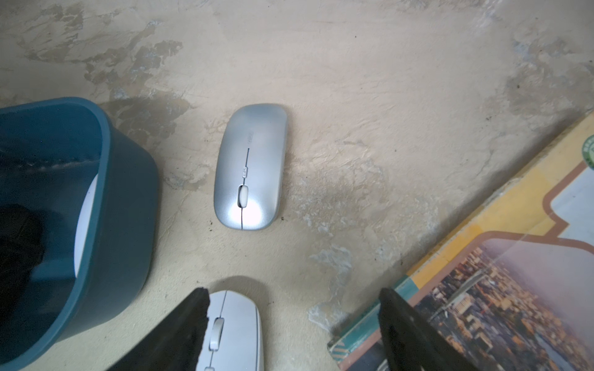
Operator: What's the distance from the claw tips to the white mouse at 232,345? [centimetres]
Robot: 7.4 cm
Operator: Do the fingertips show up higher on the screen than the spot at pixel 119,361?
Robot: yes
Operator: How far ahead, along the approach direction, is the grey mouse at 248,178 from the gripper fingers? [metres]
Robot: 0.089 m
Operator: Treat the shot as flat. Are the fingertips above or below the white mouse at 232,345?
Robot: above
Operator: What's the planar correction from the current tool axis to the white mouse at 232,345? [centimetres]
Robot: 4.1 cm left and 6.0 cm down
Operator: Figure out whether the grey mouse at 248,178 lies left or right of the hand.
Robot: left
